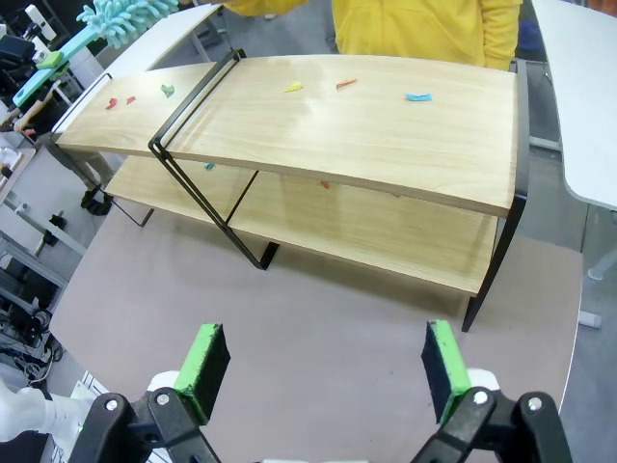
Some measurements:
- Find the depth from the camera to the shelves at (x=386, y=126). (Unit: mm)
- I'd estimate 321 mm.
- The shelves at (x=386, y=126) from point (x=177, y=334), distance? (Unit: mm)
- ~640 mm
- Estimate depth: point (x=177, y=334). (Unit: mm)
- It's roughly 741 mm from the lens.
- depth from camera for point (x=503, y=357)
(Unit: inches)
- About 18.0 in.
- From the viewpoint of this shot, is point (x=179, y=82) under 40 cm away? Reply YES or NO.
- NO
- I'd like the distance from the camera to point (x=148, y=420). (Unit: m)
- Estimated at 0.090 m.
